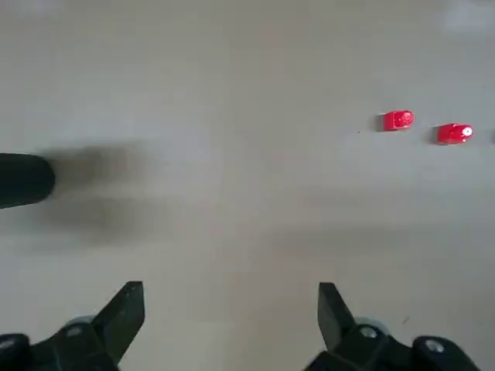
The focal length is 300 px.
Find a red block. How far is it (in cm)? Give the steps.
Position in the image: (456, 133)
Opposite edges: (455, 123), (455, 143)
Apparent span = 143 - 123 = 20 px
Actual span: about 3.8 cm
Distance = focal length * actual span / apparent span = 300 * 3.8 / 20 = 57.0 cm
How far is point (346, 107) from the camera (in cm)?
58.6
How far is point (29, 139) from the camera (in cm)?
58.2
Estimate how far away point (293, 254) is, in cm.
60.3
